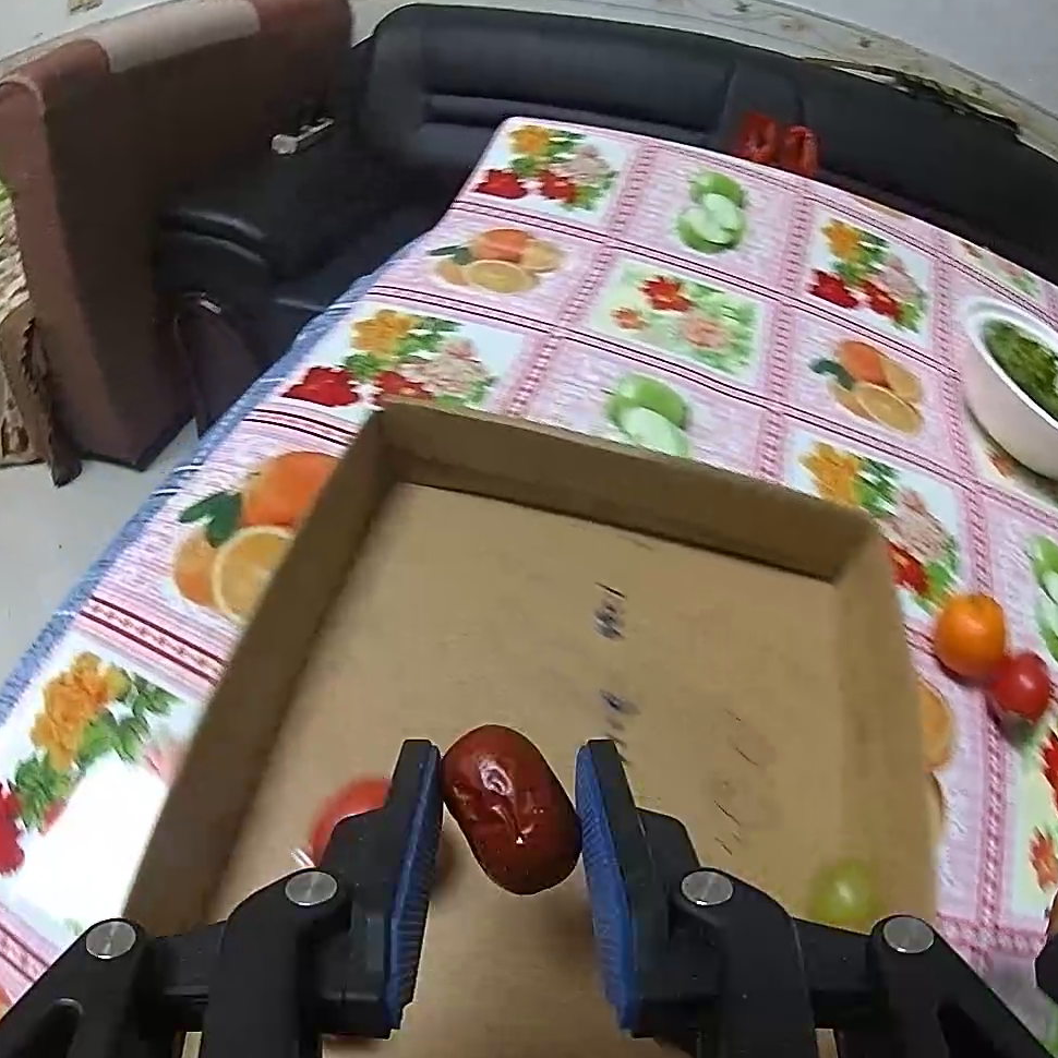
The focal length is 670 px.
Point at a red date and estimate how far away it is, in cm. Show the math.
Pixel: (506, 798)
Endpoints: (463, 834), (559, 782)
Size in the image = √((559 - 463)² + (834 - 782)²) = 109 px
True size ≈ 2.0 cm
Distance from the camera = focal length × true size / size in the image = 670 × 2.0 / 109 = 12.3 cm
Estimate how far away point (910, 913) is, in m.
0.151
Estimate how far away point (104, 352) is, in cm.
108.2
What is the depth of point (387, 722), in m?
0.207
